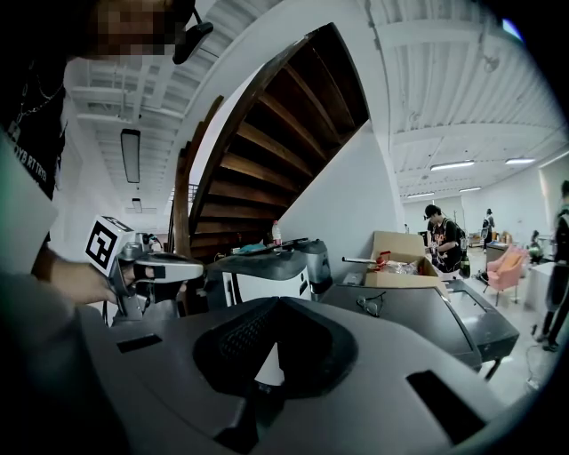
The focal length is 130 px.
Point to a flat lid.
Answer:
(418,321)

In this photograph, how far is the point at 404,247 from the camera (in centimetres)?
113.5

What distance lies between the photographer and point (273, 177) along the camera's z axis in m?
1.42

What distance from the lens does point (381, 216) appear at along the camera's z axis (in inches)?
54.25

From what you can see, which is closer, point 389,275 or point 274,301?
point 274,301

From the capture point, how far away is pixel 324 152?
1.57 m

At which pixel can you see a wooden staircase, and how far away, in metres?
(268, 152), 1.104 metres

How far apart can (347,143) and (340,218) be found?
1011mm

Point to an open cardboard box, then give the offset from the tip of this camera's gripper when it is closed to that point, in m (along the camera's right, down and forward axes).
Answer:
(404,259), offset (1.253, 0.264, 0.974)

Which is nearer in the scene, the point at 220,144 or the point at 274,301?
the point at 274,301

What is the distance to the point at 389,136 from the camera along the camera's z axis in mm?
1354

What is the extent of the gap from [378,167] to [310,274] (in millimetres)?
1495

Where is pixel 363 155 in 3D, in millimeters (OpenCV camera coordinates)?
(1006, -931, 1427)

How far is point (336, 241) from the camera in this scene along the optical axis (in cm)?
167.8

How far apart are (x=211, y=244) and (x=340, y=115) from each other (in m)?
2.21

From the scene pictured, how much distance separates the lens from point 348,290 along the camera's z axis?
67.7cm

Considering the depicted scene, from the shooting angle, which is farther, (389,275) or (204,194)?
(204,194)

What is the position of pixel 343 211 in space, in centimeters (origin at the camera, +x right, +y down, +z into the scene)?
(76.3, -20.9, 161.6)

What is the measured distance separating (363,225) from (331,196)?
54.6cm

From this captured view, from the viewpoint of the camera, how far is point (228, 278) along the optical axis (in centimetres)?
69.1
